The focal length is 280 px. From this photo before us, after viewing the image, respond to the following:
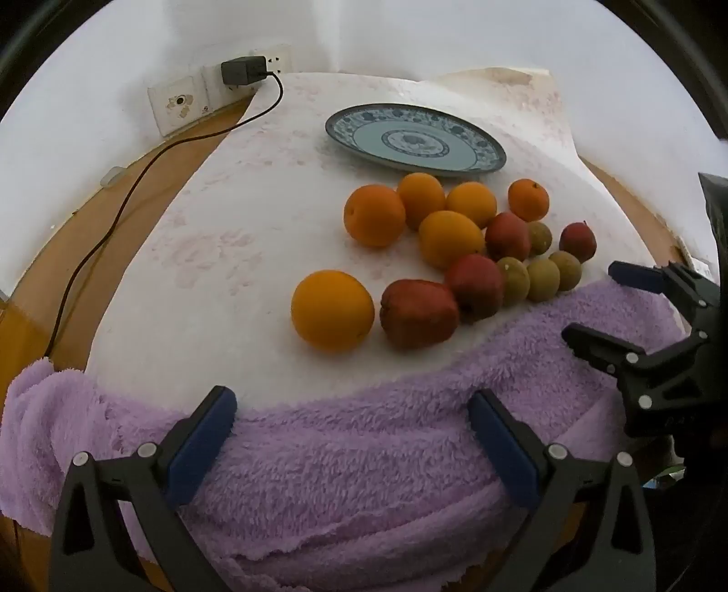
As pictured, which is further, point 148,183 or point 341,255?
point 148,183

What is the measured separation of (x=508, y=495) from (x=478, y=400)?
40 mm

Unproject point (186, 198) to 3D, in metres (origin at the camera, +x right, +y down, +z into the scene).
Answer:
(-0.142, -0.096, 0.192)

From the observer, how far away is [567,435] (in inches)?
3.39

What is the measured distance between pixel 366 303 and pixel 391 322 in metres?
0.01

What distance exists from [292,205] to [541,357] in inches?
7.02

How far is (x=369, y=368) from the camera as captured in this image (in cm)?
12.1

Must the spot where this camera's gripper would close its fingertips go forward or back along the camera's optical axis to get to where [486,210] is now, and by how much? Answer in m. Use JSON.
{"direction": "forward", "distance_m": 0.020}

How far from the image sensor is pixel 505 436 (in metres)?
0.07

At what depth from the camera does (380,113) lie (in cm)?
26.5

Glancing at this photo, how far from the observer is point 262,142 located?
0.790 ft

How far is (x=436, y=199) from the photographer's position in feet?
0.50

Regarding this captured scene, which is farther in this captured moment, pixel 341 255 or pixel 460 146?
pixel 460 146

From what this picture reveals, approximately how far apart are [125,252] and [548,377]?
293 mm

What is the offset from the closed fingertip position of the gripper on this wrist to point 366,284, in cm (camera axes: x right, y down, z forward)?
(0.7, -4.9, 1.4)

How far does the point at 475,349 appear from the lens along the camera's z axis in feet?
0.41

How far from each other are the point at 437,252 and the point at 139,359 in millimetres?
172

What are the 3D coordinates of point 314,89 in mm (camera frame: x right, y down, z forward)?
(-59, -331, 314)

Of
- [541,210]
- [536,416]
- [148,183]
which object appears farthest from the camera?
[148,183]

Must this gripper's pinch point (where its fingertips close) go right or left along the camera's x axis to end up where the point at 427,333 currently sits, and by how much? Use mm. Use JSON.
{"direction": "right", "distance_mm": 29}

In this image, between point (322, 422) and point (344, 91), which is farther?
point (344, 91)

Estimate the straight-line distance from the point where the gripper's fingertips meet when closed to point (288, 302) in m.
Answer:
0.05

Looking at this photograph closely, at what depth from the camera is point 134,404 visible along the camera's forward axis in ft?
0.33

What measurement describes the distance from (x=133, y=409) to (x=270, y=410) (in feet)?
0.23

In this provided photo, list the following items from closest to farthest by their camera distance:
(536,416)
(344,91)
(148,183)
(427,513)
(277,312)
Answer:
(427,513)
(536,416)
(277,312)
(148,183)
(344,91)

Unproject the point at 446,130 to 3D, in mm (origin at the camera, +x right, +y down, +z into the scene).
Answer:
(106, -208, 258)

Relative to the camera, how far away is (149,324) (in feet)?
0.42
